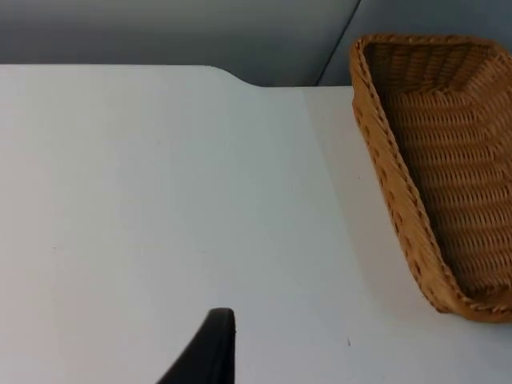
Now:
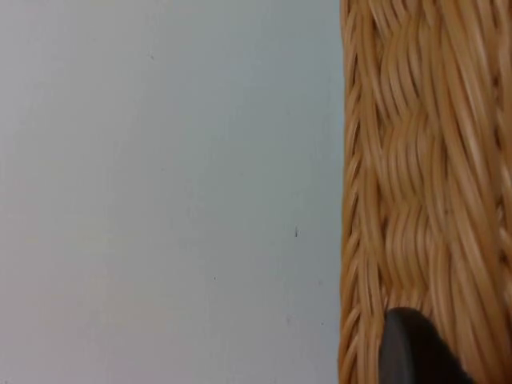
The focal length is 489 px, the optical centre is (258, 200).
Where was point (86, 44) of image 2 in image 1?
[164, 252]
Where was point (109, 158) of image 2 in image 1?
[198, 325]
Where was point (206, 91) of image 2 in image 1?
[251, 252]
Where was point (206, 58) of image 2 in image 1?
[245, 229]
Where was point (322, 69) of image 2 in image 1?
[334, 201]
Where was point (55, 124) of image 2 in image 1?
[158, 314]
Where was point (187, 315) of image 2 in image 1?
out of view
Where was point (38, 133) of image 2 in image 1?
[149, 324]
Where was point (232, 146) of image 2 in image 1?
[282, 284]
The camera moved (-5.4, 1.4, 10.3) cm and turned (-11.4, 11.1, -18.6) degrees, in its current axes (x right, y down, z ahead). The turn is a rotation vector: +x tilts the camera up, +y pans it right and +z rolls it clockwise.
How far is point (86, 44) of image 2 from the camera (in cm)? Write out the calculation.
Same point in image 1: (164, 252)
Lens distortion: small
Without the rotation = (164, 252) rotated by (11.4, -11.1, 18.6) degrees = (65, 105)
Parallax in y = 105 - 44 = 61 px
Pixels from centre = 105 - 200 = -95 px
Depth = (focal length * move down - pixels from centre * move ahead) / parallax = (489 * 1.4 - (-95) * 10.3) / 61 = (684.6 - (-978.5)) / 61 = 1663.1 / 61 = 27.3 cm
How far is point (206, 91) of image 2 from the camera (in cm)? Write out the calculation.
Same point in image 1: (251, 252)
Lens distortion: small
Without the rotation = (251, 252) rotated by (11.4, -11.1, 18.6) degrees = (155, 135)
Parallax in x = 155 - 206 = -51 px
Pixels from centre = 155 - 258 = -103 px
Depth = (focal length * move right - pixels from centre * move ahead) / parallax = (489 * (-5.4) - (-103) * 10.3) / (-51) = (-2640.6 - (-1060.9)) / (-51) = -1579.7 / (-51) = 31.0 cm
